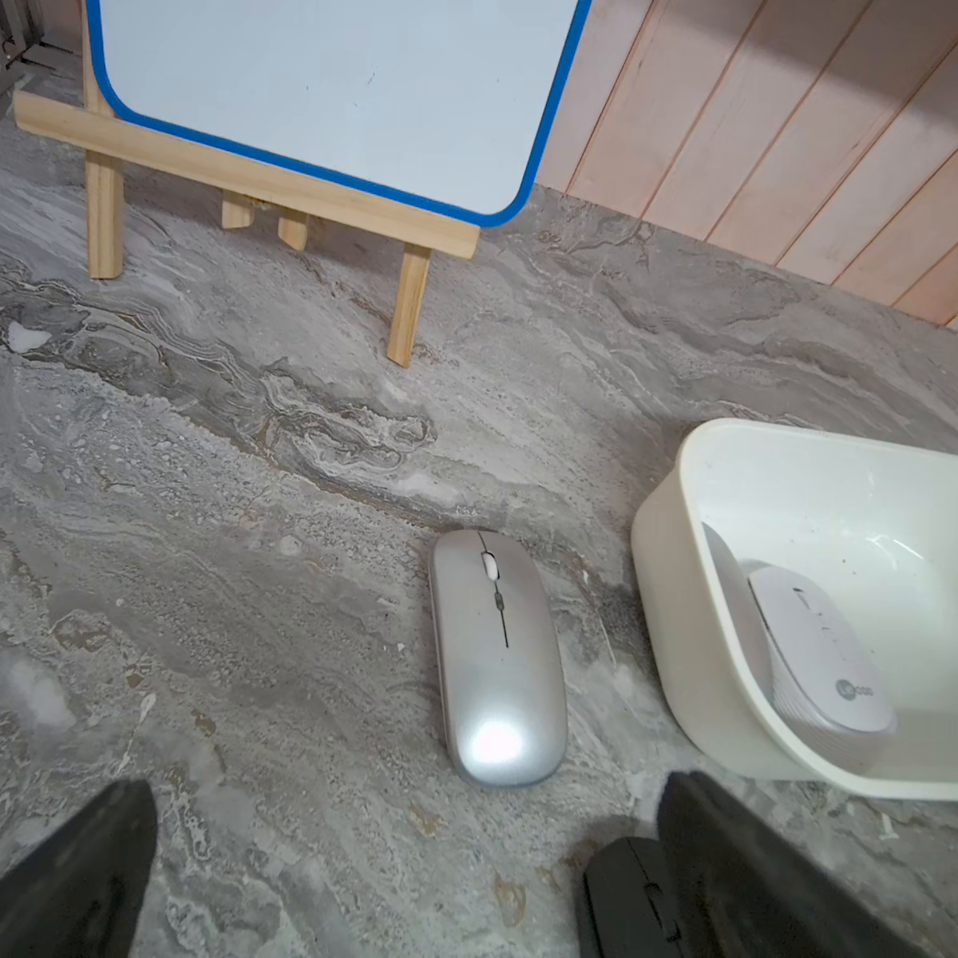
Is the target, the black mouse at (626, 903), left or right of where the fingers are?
right

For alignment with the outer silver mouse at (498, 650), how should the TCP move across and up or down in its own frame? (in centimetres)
right by 3.9, down by 7.4

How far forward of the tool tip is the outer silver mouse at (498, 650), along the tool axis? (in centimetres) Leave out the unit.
11.5

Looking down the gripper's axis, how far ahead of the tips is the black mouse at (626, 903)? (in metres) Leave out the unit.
0.051

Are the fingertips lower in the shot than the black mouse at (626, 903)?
no

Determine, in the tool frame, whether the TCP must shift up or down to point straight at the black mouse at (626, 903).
down

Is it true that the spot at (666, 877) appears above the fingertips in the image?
no

